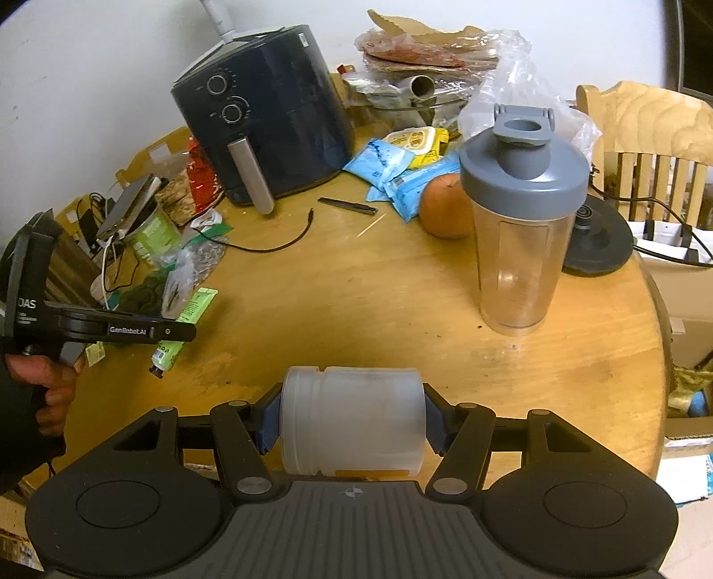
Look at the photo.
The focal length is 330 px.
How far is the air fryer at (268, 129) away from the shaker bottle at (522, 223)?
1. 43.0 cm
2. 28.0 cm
1.
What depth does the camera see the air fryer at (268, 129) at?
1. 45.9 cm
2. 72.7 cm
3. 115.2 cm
1.
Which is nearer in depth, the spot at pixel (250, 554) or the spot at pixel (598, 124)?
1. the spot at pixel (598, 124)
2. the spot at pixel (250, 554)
2.
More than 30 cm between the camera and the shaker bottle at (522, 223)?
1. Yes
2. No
2.
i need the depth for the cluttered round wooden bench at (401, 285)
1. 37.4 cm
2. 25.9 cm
1.
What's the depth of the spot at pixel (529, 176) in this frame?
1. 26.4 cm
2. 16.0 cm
2.
